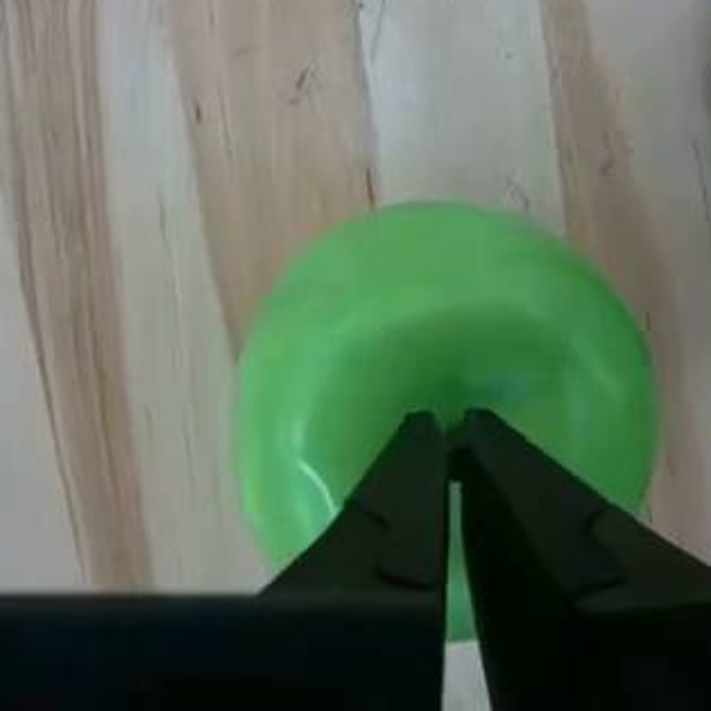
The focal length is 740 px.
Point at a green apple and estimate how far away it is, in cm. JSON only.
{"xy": [442, 399], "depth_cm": 11.2}
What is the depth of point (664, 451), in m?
0.19
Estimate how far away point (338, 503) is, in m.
0.11
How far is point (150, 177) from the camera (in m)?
0.17
